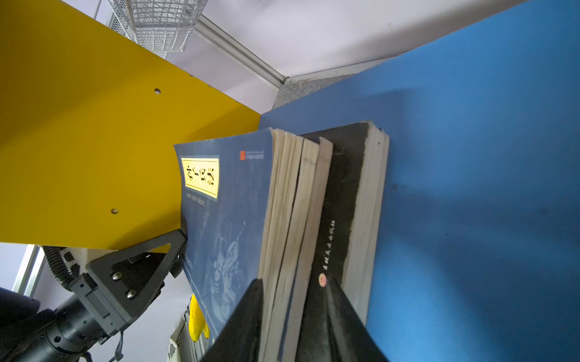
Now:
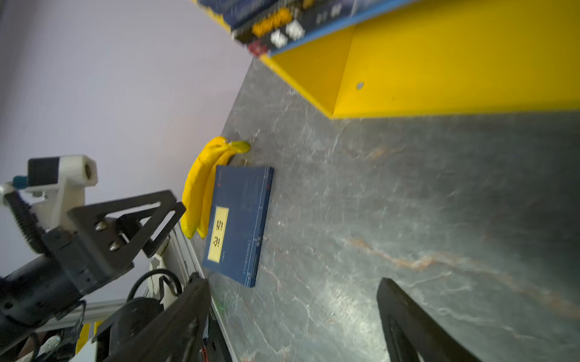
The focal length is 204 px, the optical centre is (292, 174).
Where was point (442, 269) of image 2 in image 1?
out of view
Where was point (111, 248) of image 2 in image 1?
moved
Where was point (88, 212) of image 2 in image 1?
moved
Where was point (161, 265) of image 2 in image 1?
[176, 354]
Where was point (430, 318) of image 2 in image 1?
on the gripper
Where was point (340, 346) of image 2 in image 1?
out of view
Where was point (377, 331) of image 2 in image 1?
out of view
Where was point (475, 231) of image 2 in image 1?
out of view
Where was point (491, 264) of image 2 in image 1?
out of view
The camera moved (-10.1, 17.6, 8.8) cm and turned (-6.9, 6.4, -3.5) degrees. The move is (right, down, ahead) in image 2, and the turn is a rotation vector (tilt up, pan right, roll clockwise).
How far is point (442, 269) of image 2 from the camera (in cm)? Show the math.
In image 1: out of view, so can't triangulate
Depth by eye ≈ 17.5 cm
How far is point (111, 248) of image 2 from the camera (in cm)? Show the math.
In image 1: it moved, so can't triangulate
Depth by eye ≈ 18.6 cm
